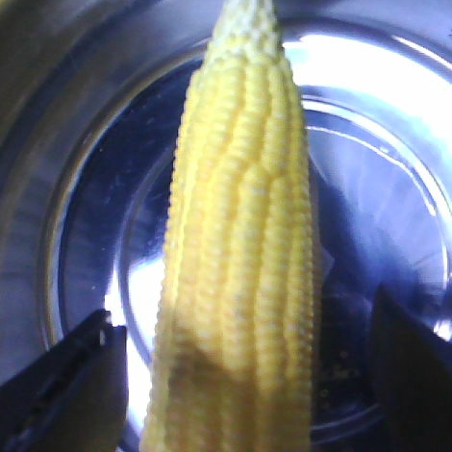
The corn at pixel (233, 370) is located 1.1 cm from the end effector's fingertips.
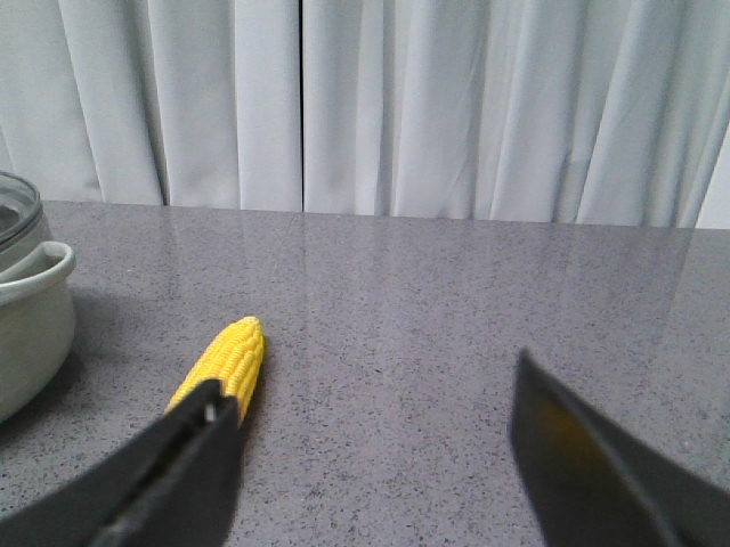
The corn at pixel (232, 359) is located 31.9 cm from the end effector's fingertips.
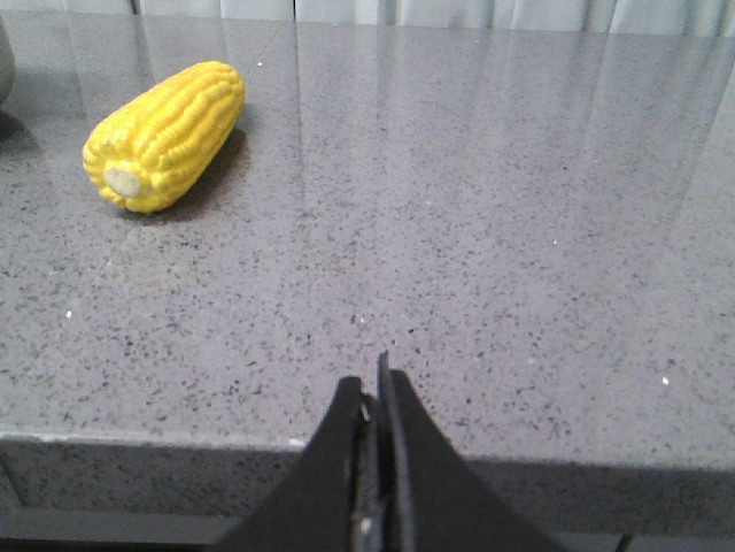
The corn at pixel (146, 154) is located 20.2 cm from the end effector's fingertips.
